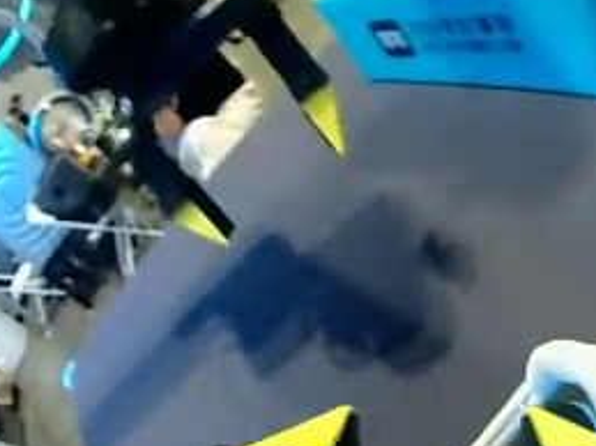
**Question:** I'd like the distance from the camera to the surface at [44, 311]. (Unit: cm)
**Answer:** 369.3 cm

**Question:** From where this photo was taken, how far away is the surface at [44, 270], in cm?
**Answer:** 294.0 cm

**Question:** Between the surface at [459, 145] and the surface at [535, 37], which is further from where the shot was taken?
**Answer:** The surface at [459, 145]

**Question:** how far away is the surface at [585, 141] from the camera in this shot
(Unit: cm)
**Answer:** 34.3 cm

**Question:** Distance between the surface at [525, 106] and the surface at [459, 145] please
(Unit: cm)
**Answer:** 7.6 cm

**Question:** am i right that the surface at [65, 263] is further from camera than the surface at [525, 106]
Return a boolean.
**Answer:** True

